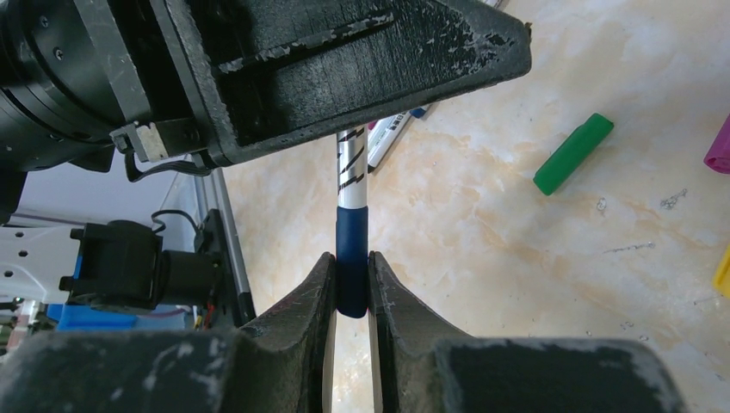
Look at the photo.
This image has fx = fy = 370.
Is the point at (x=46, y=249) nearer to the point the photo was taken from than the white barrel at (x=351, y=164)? Nope
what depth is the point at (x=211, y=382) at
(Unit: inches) It's roughly 1.3 in from the lens.
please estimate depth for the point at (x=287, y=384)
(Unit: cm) 5.1 cm from the camera.
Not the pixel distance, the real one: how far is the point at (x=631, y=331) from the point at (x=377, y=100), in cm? About 14.1 cm, straight-line.
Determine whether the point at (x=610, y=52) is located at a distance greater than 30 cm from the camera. Nope
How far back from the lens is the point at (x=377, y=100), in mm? Roughly 102 mm from the viewpoint.
